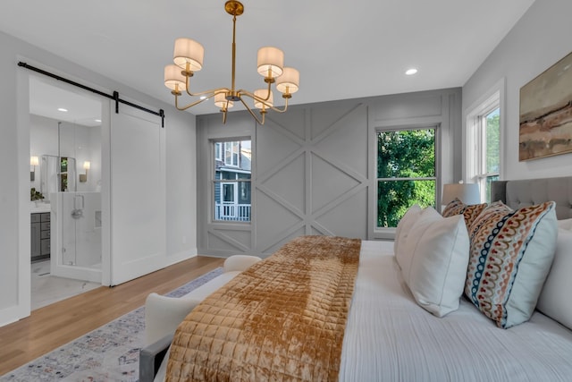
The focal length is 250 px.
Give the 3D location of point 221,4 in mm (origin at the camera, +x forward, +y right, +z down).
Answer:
(1917, -487, -1398)

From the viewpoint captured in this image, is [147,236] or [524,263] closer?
[524,263]

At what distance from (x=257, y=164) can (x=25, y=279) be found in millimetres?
3081

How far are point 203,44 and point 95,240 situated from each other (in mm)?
3342

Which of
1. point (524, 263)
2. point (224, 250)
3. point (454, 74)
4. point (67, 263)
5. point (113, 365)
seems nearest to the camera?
point (524, 263)

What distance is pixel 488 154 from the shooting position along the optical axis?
2855 millimetres

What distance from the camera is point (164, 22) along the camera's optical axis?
2137mm

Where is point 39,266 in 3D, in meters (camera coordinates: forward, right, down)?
(4.04, -3.90, 1.19)

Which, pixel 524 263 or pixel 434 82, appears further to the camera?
pixel 434 82

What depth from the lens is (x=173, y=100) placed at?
13.2 feet

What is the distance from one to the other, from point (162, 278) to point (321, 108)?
343cm

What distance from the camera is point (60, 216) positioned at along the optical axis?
3.55m

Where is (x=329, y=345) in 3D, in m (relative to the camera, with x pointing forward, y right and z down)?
(0.85, 0.14, 0.51)

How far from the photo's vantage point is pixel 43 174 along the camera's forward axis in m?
4.86

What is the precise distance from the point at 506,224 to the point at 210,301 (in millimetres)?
1272

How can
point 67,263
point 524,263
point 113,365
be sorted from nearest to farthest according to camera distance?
point 524,263
point 113,365
point 67,263

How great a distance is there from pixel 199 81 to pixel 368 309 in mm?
3272

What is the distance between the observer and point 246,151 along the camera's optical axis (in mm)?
4648

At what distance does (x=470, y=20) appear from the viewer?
6.83 ft

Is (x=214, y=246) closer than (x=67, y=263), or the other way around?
(x=67, y=263)

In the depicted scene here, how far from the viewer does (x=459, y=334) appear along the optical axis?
90 centimetres

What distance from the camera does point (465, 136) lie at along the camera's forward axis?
3.24 m

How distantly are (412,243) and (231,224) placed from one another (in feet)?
12.1
